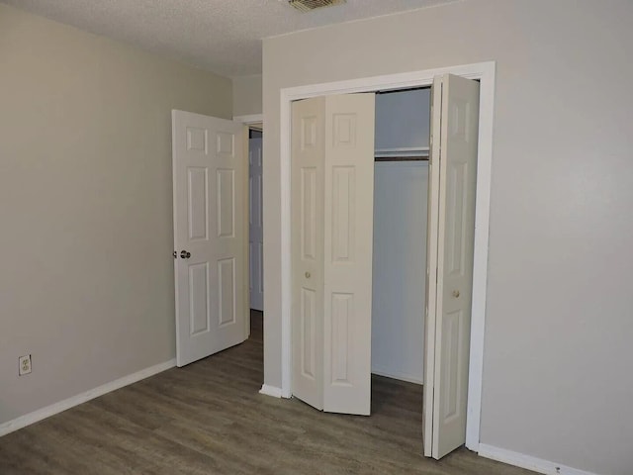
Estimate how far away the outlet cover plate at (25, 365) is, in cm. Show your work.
Opposite edges: (25, 355), (25, 375)
Real span ~ 12.2 cm
Apparent span = 375 - 355 = 20 px
Focal length ~ 470 px
Depth = focal length * real span / apparent span = 470 * 12.2 / 20 = 286.7 cm
